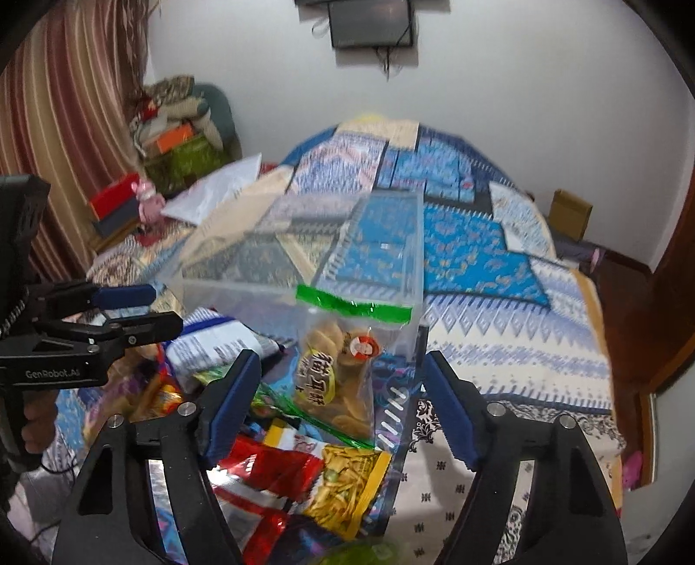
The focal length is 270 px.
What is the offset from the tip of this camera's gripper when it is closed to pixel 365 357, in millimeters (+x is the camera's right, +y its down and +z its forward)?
(13, 2, 17)

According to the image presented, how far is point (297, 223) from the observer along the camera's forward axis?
15.20 inches

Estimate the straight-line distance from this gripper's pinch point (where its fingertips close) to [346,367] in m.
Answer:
0.023

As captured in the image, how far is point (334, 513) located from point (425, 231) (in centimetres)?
32.9

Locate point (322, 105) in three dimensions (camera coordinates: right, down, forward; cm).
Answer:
(-9.4, -99.1, 121.6)

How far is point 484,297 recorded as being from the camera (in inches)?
9.64

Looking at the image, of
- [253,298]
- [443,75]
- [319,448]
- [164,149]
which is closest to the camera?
[319,448]

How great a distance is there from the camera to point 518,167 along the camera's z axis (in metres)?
1.064

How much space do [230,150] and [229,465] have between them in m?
1.827

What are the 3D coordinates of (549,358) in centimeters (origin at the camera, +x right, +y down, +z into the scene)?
(19.4, 6.5, 18.6)

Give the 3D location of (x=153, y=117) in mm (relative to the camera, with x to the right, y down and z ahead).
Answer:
(-1250, -1144, 1201)

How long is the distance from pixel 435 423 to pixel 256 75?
175.3 centimetres

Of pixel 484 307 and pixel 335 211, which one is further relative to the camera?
pixel 335 211

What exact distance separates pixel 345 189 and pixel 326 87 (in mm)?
1078

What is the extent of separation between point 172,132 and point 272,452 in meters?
1.695

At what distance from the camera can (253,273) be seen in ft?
1.064

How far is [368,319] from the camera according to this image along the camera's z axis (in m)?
0.159

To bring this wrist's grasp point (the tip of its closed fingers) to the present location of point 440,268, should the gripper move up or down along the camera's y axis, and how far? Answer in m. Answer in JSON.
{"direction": "up", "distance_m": 0.059}

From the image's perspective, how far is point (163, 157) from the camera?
3.896 feet

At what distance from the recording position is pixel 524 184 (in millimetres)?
1108

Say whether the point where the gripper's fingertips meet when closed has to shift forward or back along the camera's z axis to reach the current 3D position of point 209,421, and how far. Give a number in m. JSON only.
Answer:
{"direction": "back", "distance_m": 0.062}

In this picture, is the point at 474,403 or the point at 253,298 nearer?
the point at 474,403

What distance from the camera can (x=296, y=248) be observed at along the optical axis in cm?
34.7

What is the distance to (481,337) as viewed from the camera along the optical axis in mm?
219

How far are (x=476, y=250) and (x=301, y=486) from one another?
31.6cm

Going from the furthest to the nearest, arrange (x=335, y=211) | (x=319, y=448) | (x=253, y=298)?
(x=335, y=211), (x=253, y=298), (x=319, y=448)

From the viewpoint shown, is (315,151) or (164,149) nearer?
(315,151)
